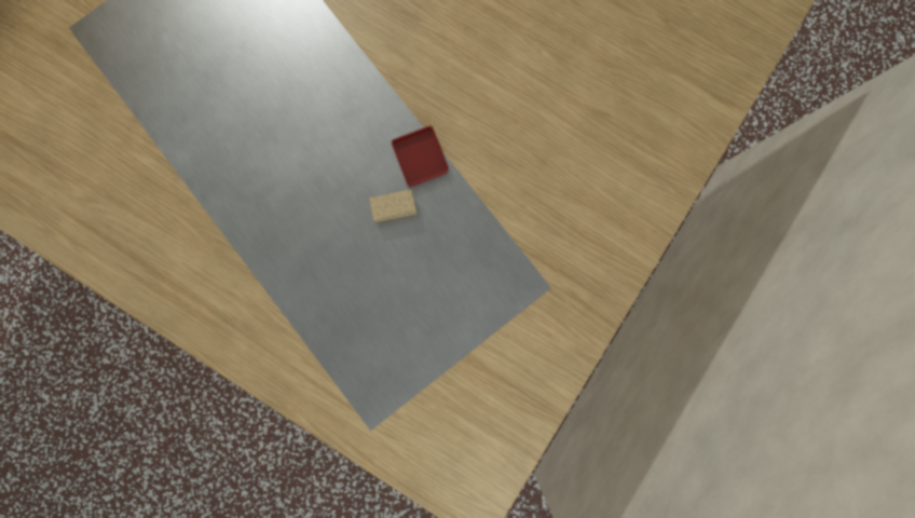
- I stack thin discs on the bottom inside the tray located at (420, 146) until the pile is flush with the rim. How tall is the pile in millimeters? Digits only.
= 10
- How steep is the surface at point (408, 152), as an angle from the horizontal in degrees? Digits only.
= 0
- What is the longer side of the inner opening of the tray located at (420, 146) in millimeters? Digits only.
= 60
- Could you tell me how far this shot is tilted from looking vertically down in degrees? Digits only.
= 5
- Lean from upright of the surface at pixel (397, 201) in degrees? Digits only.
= 90
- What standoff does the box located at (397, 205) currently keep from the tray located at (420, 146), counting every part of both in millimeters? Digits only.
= 8
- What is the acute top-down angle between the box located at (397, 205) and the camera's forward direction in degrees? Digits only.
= 82
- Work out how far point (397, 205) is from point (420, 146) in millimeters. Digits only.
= 89
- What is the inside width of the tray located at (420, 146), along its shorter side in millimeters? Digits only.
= 54
